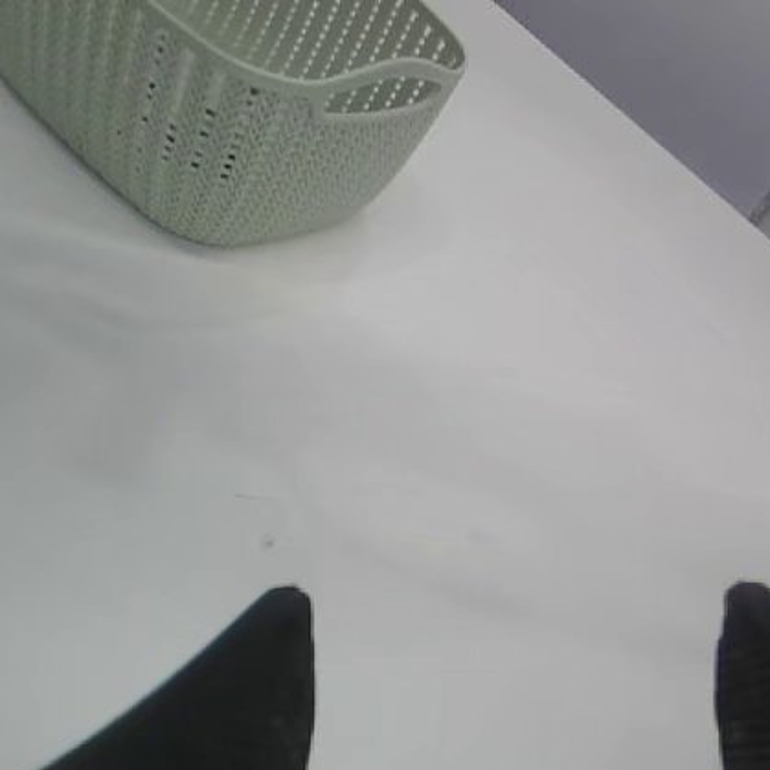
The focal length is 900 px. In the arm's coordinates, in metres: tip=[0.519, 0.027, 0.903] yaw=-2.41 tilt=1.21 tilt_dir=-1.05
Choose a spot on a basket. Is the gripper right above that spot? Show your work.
Basket: pixel (249, 120)
Spot straight below the gripper: below the picture
Offset right in the picture ~ -0.060 m
Offset up in the picture ~ 0.238 m
Picture right, in the arm's axes = (cos(yaw), sin(yaw)) = (cos(-2.41), sin(-2.41)) = (-0.744, -0.668)
Picture up, in the arm's axes = (-sin(yaw), cos(yaw)) = (0.668, -0.744)
Move = offset right * picture right + offset up * picture up = -0.060 * (-0.744, -0.668) + 0.238 * (0.668, -0.744) = (0.204, -0.137) m
Goal = tip + move = (0.519, 0.027) + (0.204, -0.137) = (0.723, -0.110) m
Length of the move = sqrt(0.204**2 + (-0.137)**2) = 0.246 m
Lined up (within 0.02 m)? 0.246 >= 0.02, so no
